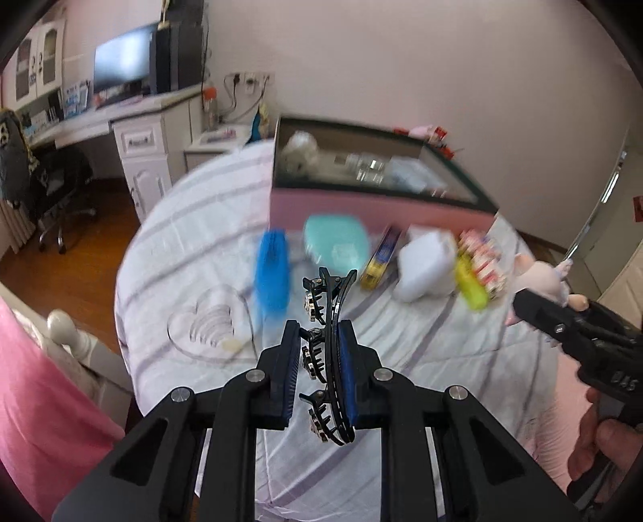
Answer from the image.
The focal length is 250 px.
Seen from the camera, the blue brush at (273, 273) lies at a depth of 18cm.
From where the picture was taken, the teal-lidded container at (336, 245) is about 19cm away.
Straight-line distance, the striped tablecloth at (422, 361) to the teal-lidded container at (336, 245): 11cm.
For the striped tablecloth at (422, 361) versus the black hair clip at (330, 345), the deeper object is the striped tablecloth.
Straight-line distance, the surface at (308, 141) to the black hair clip at (330, 345): 27cm.
